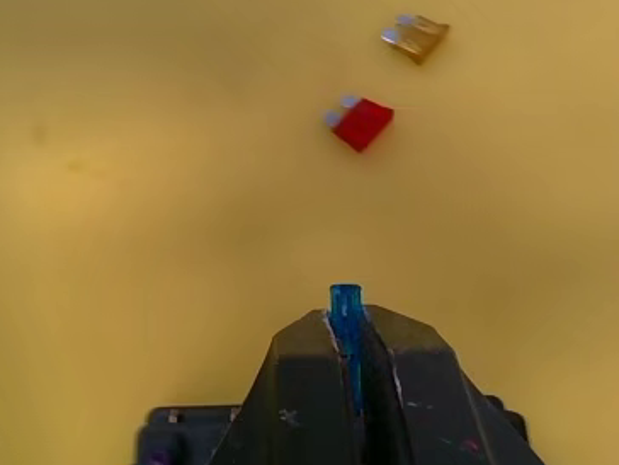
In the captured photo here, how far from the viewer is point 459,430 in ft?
0.218

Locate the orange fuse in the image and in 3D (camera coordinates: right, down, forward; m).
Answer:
(417, 36), at (0.039, -0.072, 0.253)

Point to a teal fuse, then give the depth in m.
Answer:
[344,321], 0.092 m

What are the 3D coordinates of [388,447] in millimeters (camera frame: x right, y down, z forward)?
(8, 22, 69)

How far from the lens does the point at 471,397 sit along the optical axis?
71 millimetres

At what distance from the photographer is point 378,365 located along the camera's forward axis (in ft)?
0.261

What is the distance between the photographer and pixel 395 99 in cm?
24.0

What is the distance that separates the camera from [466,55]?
252 mm

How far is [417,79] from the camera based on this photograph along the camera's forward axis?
9.63 inches

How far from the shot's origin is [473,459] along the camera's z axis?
6.4 centimetres

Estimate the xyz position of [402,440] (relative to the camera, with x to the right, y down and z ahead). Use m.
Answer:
(0.009, 0.021, 0.066)

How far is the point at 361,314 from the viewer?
0.093 metres
